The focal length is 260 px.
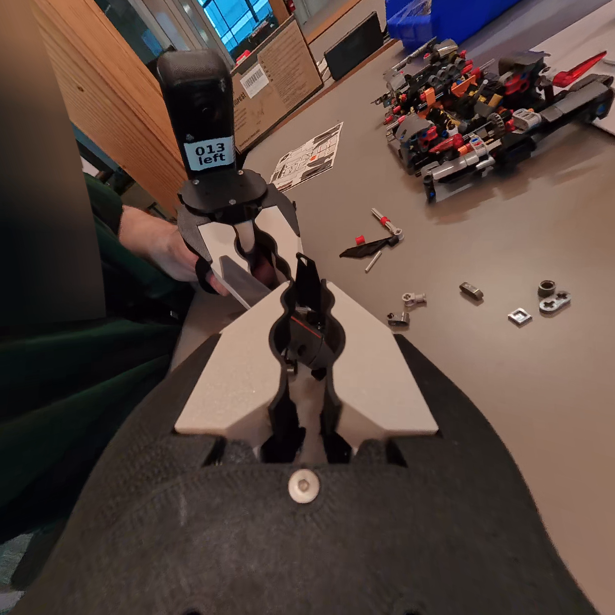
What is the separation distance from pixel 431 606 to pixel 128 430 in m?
0.067

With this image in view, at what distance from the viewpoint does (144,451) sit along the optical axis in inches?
2.29

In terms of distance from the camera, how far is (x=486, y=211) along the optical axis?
0.204 metres

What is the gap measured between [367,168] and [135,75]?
2.246ft

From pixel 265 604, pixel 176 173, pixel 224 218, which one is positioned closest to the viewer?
pixel 265 604

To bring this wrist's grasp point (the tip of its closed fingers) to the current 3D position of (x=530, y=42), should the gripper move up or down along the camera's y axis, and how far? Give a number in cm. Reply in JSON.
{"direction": "up", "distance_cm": 29.5}

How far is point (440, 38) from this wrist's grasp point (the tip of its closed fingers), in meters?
0.493

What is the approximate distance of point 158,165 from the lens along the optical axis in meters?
0.701

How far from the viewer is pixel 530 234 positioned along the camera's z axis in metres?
0.175

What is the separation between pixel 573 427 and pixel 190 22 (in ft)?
20.354

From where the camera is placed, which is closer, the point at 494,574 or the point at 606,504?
the point at 494,574

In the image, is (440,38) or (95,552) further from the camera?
(440,38)

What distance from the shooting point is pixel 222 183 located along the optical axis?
228 mm

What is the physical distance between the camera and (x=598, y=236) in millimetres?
153

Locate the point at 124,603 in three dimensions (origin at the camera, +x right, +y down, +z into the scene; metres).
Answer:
(-0.026, 0.042, 0.037)

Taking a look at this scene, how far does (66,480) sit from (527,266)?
41.3 cm

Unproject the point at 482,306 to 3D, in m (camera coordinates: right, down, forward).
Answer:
(0.112, -0.001, 0.166)

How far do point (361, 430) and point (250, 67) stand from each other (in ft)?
2.756

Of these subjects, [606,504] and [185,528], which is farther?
[606,504]

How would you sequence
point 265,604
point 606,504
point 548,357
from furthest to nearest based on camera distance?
point 548,357 > point 606,504 > point 265,604

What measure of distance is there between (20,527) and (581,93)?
544mm

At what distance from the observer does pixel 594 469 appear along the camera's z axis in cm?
10.6

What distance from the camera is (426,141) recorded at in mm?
252

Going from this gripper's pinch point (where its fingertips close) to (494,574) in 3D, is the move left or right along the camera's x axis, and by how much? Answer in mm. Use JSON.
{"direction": "right", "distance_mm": 28}

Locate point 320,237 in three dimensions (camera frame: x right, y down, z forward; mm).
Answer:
(15, -83, 308)

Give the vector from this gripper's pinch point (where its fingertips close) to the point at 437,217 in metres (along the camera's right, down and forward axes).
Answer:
(0.114, -0.065, 0.076)

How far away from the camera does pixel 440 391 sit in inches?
2.88
